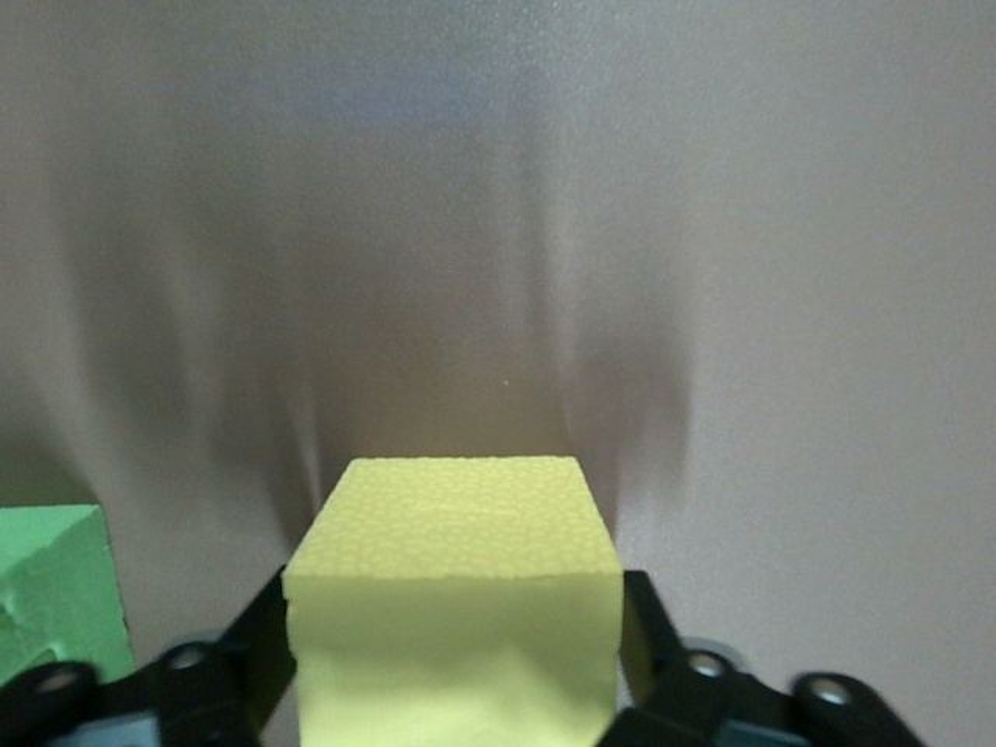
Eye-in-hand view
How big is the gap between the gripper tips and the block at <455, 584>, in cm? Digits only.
6
